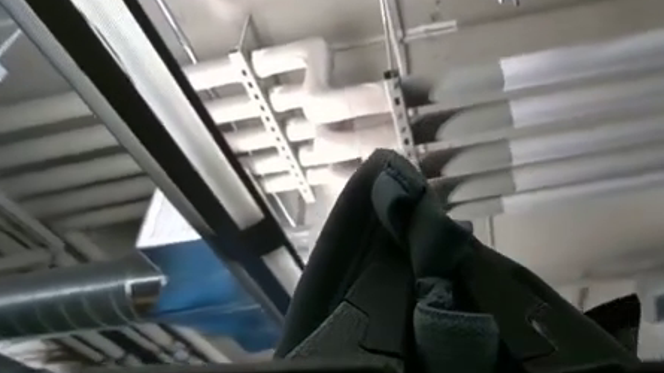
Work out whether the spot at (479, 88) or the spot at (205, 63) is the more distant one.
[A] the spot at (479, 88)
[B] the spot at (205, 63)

B

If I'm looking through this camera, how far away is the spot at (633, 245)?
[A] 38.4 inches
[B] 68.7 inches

B

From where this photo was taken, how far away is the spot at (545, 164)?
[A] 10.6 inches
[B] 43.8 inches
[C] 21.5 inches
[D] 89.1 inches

B

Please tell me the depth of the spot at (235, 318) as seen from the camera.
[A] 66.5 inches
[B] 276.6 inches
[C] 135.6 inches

A

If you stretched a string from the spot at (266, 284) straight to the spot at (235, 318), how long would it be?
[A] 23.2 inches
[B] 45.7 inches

A

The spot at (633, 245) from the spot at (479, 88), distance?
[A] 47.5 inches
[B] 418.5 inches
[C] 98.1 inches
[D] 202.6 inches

A

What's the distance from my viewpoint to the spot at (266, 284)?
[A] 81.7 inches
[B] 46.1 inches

B

